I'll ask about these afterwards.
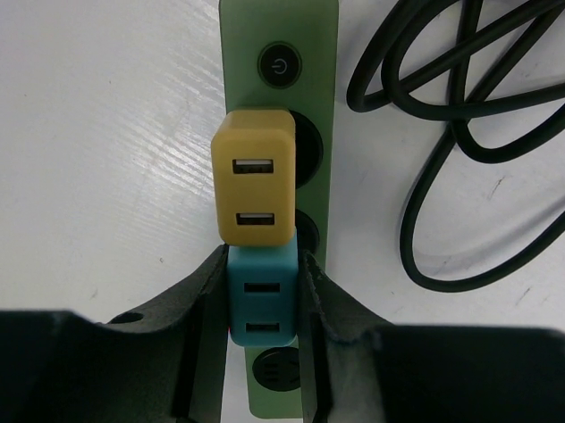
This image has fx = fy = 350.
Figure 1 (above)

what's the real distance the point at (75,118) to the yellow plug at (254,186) Straight line: 12.0 centimeters.
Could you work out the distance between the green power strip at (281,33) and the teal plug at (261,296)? Straight line: 9.9 centimeters.
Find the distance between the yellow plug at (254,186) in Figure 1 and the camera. About 10.9 centimeters.
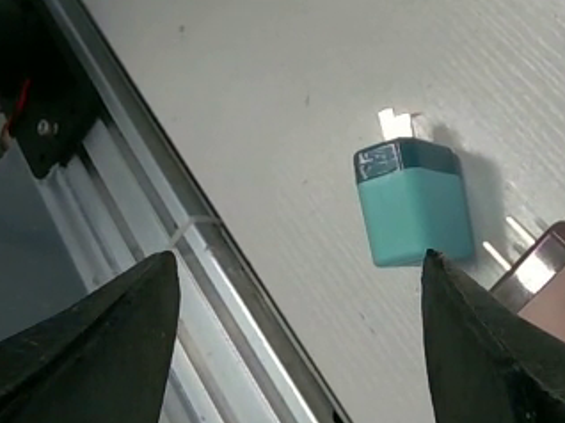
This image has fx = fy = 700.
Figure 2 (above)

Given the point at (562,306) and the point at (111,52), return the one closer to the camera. The point at (562,306) is nearer.
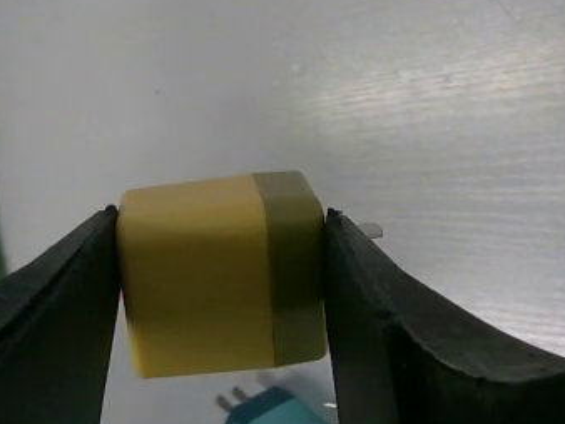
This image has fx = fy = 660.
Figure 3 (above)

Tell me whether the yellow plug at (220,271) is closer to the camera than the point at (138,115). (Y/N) Y
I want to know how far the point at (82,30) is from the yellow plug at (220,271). I get 36.1 centimeters.
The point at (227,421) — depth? Close to 33.6 centimeters.
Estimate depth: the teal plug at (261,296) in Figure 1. 12.5 centimeters.
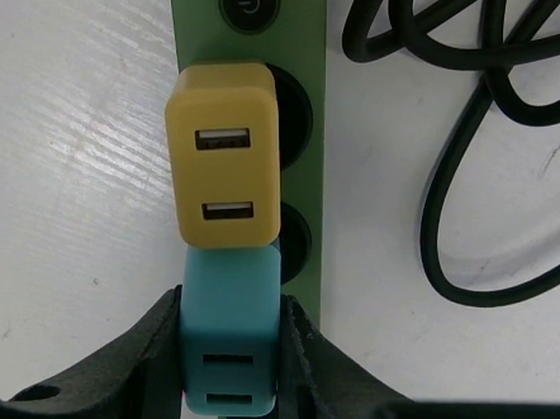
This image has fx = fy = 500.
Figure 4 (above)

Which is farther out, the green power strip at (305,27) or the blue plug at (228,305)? I think the green power strip.
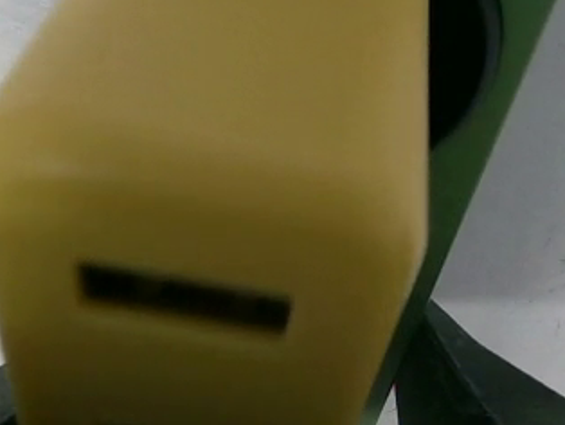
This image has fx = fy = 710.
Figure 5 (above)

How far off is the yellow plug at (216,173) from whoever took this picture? Roughly 4.9 centimeters.
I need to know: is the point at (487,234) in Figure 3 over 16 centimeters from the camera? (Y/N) Y
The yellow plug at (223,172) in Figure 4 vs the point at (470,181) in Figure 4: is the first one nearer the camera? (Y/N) Y
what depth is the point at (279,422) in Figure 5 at Maybe 6.5 centimeters.
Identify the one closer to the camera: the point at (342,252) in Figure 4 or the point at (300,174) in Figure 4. It looks like the point at (300,174) in Figure 4 is nearer.
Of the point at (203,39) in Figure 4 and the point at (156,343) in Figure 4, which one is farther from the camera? It's the point at (203,39) in Figure 4.
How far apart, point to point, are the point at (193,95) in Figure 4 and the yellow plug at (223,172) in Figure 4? ~1.9 centimeters
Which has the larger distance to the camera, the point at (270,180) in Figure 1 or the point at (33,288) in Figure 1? I'd go with the point at (33,288) in Figure 1.
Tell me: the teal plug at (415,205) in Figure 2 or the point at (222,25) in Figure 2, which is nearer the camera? Should be the teal plug at (415,205) in Figure 2.
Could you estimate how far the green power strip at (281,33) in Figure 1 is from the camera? Around 13.4 centimeters.
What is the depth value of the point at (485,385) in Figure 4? Looks like 25.9 centimeters.
